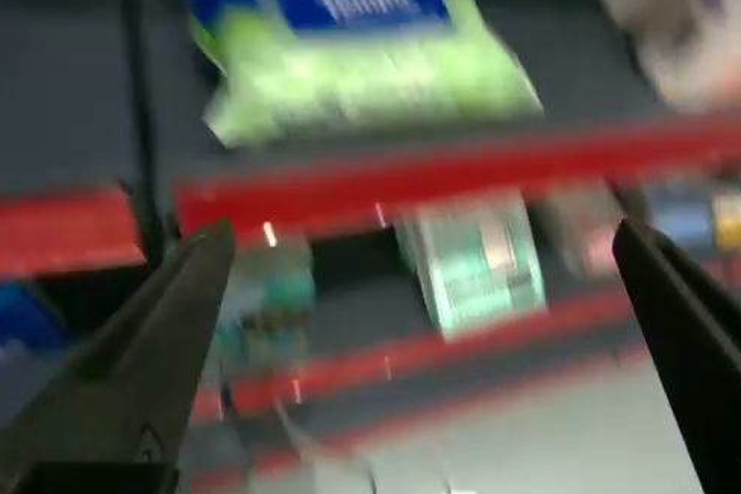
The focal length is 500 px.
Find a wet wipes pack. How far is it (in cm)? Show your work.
Location: (343, 55)
Edges: (216, 62), (491, 34)
Span in pixels = √((491 - 216)² + (62 - 34)²) = 276 px
Real span ≈ 16.1 cm
Depth = focal length · real span / span in pixels = 500 · 16.1 / 276 = 29.2 cm
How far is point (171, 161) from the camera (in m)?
0.268
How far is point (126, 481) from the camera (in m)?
0.061
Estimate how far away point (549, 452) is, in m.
1.025
